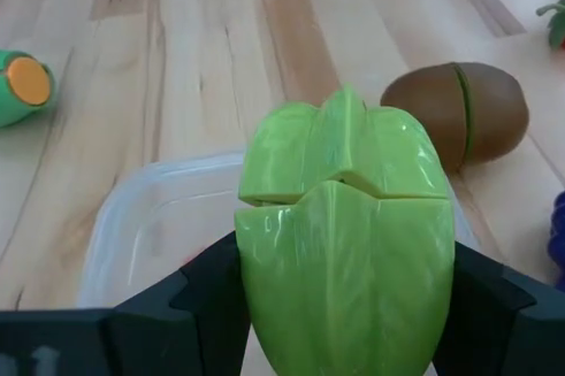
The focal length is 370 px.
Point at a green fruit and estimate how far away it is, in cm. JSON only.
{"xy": [345, 238], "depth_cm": 7.2}
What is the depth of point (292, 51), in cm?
25.5
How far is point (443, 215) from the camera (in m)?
0.077
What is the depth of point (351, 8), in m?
0.278
